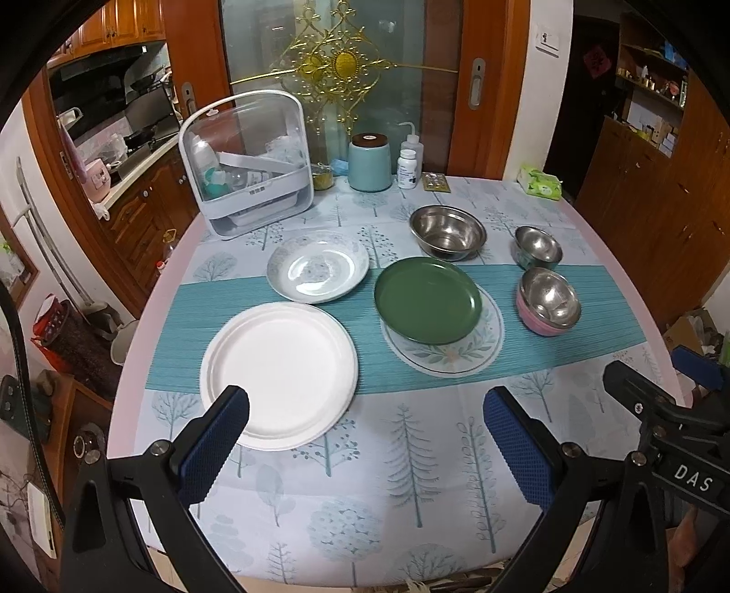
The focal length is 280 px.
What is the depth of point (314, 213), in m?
0.610
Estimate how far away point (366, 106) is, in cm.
60.2
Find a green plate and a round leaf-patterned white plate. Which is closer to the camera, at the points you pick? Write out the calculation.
Green plate: pixel (427, 299), depth ≈ 44.4 cm
Round leaf-patterned white plate: pixel (318, 266), depth ≈ 49.5 cm
Comparison: 44.4 < 49.5
Answer: green plate
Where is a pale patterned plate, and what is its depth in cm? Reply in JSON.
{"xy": [470, 355], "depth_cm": 38.7}
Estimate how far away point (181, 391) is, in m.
0.350
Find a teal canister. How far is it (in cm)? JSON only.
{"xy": [368, 161], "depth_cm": 59.8}
